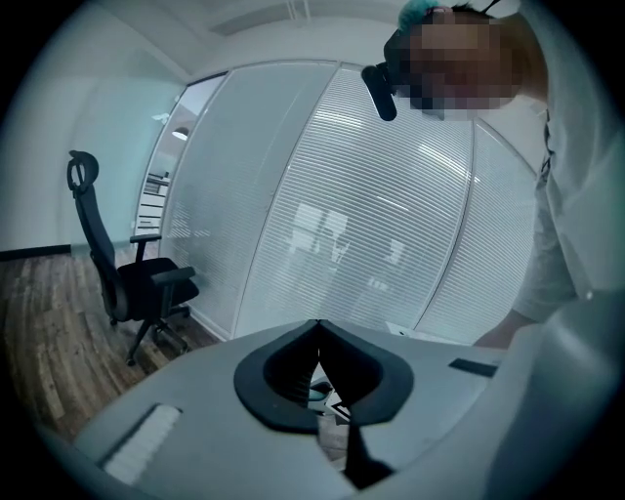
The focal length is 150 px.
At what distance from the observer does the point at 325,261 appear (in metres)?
0.827

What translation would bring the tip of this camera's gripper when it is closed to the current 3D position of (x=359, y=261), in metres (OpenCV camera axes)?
(0.249, 0.016, 0.685)

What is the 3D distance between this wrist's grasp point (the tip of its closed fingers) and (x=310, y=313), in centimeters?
83.3

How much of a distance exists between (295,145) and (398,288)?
41.76 inches

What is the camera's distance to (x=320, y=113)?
2.488 ft

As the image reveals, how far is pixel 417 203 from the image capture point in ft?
2.351

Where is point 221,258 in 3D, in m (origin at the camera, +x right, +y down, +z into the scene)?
(-0.657, 0.068, 0.946)

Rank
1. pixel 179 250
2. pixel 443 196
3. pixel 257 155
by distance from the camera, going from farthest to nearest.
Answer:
pixel 179 250
pixel 257 155
pixel 443 196

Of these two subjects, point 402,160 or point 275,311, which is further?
point 275,311

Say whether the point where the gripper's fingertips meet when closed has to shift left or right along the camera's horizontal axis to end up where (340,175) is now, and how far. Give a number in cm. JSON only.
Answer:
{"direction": "right", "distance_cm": 14.4}

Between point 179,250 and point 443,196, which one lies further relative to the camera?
point 179,250

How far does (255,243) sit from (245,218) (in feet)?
0.589

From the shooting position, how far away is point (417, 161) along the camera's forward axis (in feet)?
2.271

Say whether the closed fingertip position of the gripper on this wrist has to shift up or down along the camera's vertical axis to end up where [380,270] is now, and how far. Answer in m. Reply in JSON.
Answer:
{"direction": "down", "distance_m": 0.066}

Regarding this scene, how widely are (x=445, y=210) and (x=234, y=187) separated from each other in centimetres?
134.6

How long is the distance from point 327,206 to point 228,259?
751 millimetres

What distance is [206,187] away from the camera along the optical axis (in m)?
0.932

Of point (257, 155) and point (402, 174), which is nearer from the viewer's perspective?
point (402, 174)

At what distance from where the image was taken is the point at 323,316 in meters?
0.848

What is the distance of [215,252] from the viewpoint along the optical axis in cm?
95.3

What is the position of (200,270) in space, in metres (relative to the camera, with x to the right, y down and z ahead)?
(-0.896, 0.170, 0.996)

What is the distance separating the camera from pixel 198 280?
101.2cm

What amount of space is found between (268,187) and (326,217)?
1.347 ft

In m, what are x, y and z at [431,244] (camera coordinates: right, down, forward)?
(0.679, -0.024, 0.719)

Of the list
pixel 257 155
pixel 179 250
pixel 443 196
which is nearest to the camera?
pixel 443 196

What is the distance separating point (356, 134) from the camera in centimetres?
73.8

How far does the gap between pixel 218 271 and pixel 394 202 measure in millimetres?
1242
